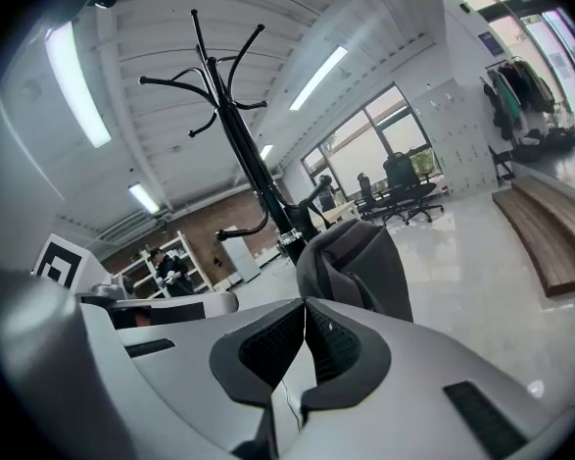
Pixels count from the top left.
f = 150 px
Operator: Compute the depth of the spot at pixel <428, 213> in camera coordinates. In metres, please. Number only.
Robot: 1.775
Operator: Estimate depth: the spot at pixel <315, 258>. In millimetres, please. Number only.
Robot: 218
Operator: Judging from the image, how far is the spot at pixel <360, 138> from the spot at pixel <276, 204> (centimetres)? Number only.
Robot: 386.2
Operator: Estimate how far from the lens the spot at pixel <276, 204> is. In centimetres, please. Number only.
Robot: 33.0
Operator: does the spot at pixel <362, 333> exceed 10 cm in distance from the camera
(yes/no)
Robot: no
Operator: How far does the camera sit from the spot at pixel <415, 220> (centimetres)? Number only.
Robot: 188.6
